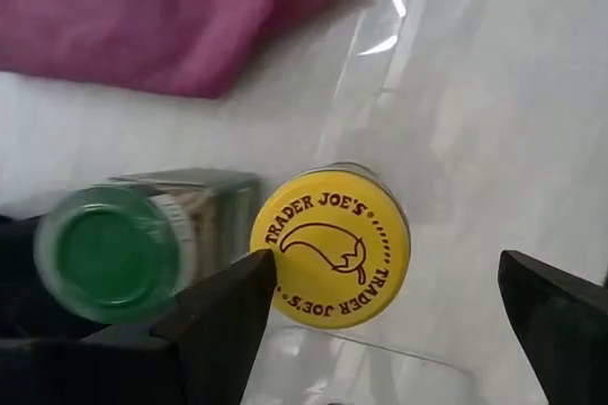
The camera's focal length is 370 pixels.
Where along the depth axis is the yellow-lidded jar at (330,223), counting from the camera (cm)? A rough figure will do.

Estimated at 10 cm.

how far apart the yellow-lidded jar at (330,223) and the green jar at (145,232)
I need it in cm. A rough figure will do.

5 cm

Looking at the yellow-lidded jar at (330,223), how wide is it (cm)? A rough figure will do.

Looks like 4 cm.

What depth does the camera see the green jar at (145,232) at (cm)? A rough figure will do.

It's roughly 11 cm from the lens.

